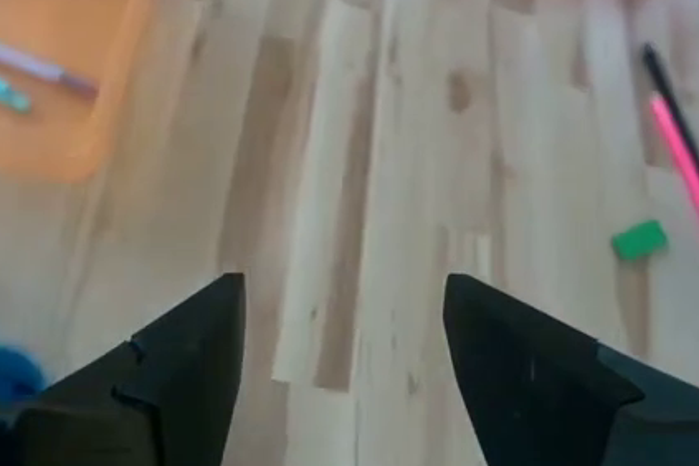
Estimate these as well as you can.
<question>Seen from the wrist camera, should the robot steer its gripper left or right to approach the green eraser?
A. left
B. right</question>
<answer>B</answer>
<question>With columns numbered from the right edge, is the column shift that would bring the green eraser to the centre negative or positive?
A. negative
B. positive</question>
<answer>B</answer>
